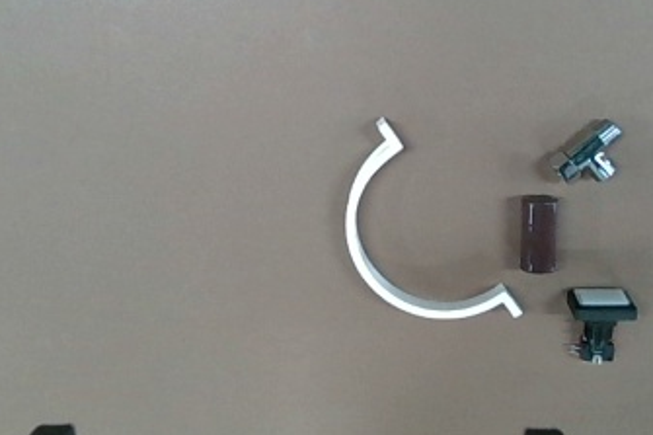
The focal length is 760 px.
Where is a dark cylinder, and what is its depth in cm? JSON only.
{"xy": [538, 254], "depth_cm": 61.8}
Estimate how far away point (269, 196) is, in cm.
64.6
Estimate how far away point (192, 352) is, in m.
0.68
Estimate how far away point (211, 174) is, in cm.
64.5
